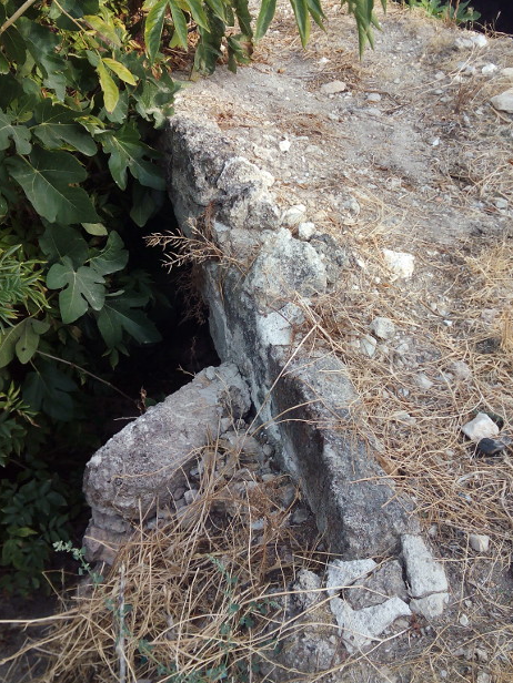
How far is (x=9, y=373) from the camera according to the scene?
2.72 metres

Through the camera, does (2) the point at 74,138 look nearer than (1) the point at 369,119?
Yes

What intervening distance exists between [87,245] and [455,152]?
1594 mm

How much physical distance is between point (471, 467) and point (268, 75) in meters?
2.08

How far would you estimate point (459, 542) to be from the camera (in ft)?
6.05

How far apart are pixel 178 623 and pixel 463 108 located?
249cm

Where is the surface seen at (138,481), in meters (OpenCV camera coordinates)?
(-0.37, 0.44, 2.18)

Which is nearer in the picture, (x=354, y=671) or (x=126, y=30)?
(x=354, y=671)

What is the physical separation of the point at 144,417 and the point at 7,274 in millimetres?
633

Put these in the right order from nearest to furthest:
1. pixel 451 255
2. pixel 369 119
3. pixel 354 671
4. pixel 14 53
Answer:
pixel 354 671 < pixel 14 53 < pixel 451 255 < pixel 369 119

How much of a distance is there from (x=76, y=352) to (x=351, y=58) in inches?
76.9

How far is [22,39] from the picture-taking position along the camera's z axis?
2.07m

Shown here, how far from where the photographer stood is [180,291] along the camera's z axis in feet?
10.4

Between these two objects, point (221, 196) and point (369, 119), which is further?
point (369, 119)

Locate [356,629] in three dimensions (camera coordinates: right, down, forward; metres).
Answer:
(0.25, 0.71, 1.71)

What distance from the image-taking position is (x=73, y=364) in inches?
109

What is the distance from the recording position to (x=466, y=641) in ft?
5.50

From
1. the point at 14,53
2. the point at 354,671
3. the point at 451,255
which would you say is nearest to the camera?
the point at 354,671

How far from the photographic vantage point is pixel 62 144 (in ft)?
7.80

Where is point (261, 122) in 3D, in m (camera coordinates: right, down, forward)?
(0.02, -0.91, 2.87)

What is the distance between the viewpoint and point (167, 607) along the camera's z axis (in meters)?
1.90

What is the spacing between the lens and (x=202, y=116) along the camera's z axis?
9.15ft

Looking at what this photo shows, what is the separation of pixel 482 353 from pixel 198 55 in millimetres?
1674
